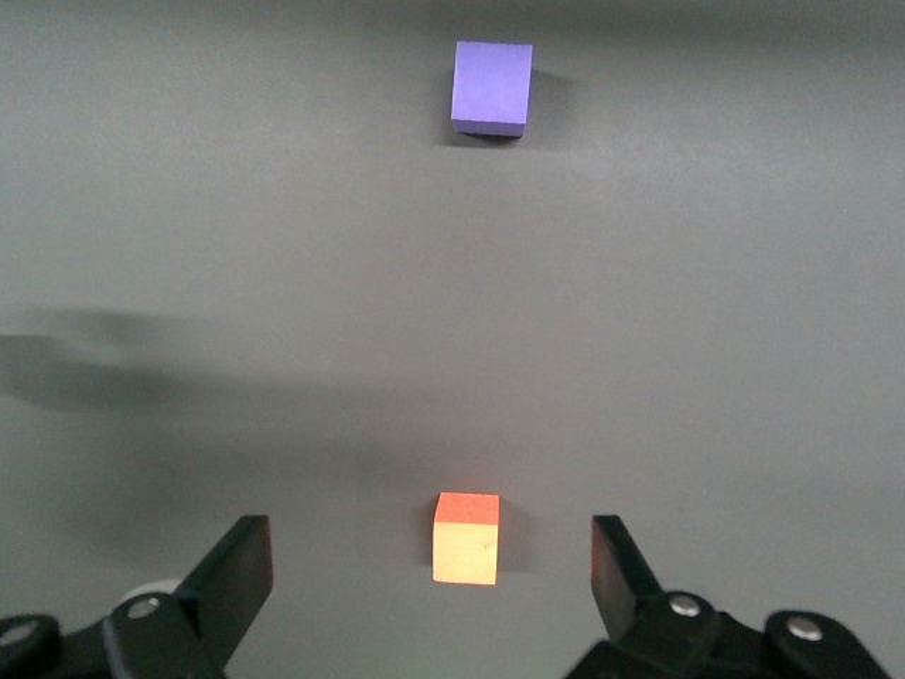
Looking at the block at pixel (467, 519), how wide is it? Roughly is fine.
Looks like 59 mm.
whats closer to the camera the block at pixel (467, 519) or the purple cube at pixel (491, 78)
The purple cube sits closer.
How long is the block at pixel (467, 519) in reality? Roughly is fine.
85 mm or so.
